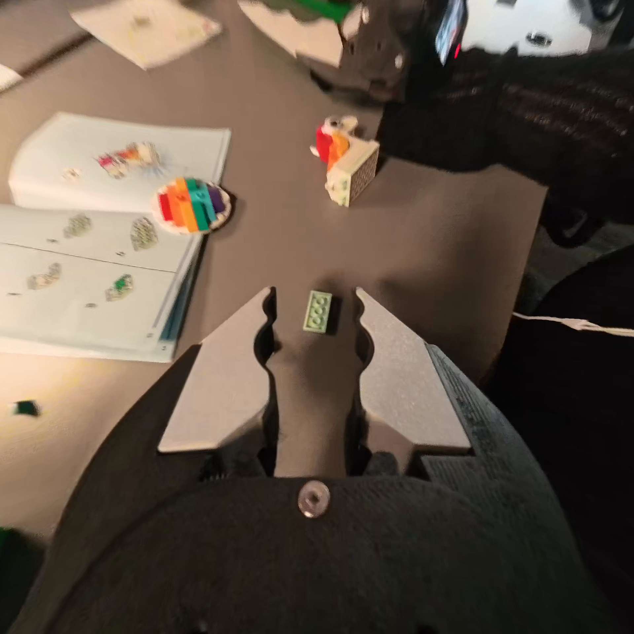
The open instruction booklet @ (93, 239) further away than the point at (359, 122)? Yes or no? no
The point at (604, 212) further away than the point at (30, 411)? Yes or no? yes
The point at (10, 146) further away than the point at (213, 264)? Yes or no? yes
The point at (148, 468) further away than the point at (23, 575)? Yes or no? no
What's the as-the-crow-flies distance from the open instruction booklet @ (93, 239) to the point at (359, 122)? I get 0.28 metres.
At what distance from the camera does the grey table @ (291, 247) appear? 0.23 metres.
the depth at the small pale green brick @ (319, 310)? Looks like 0.20 metres.
